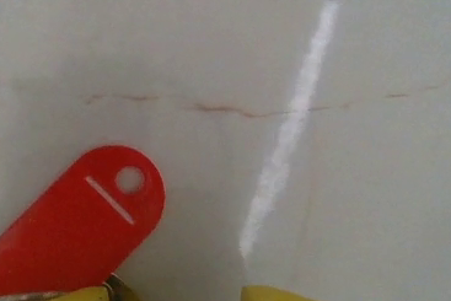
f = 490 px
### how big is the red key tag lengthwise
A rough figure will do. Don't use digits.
four centimetres

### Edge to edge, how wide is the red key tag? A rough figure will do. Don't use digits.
two centimetres

